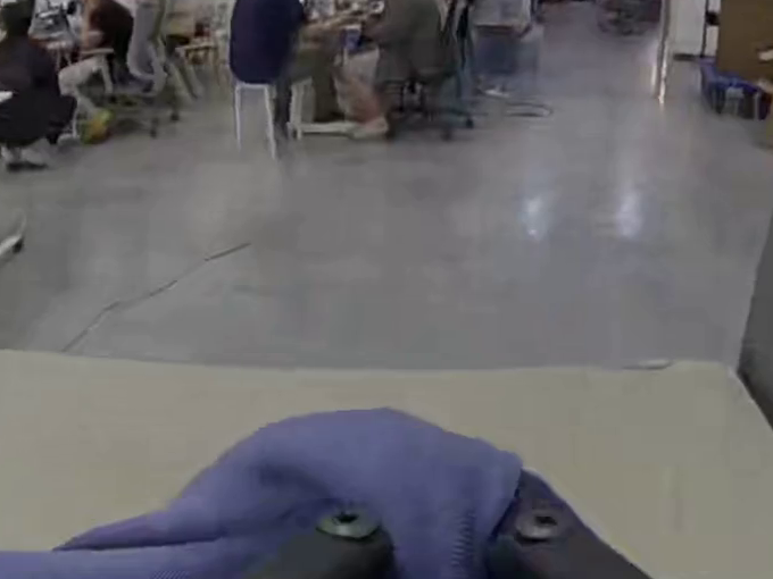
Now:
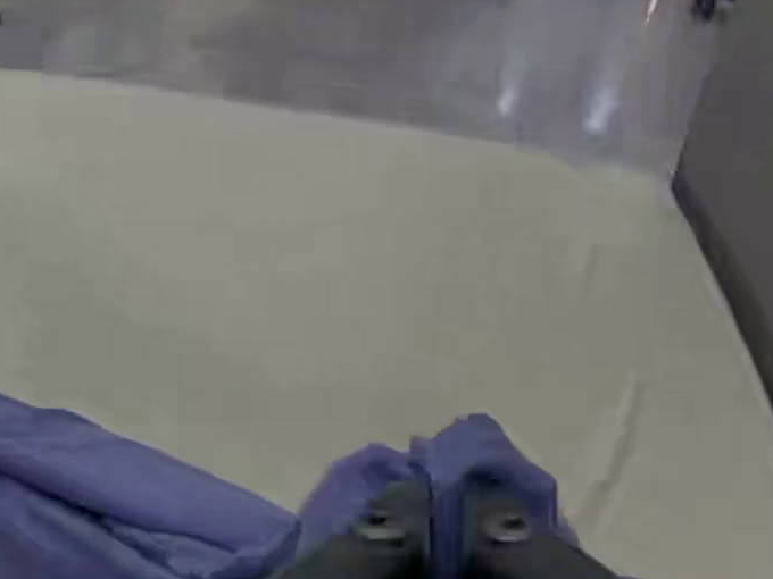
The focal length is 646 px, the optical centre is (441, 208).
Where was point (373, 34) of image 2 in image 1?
[397, 207]
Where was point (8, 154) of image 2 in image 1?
[59, 467]
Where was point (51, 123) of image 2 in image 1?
[96, 421]
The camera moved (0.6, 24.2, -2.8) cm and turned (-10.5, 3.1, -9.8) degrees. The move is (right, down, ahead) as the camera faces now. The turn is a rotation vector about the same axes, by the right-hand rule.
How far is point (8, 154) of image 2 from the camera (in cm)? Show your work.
Same point in image 1: (59, 467)
Lens distortion: too large to triangulate
Estimated depth ~ 96.1 cm
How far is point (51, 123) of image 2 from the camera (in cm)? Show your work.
Same point in image 1: (96, 421)
Lens distortion: too large to triangulate
Estimated depth ~ 107.0 cm
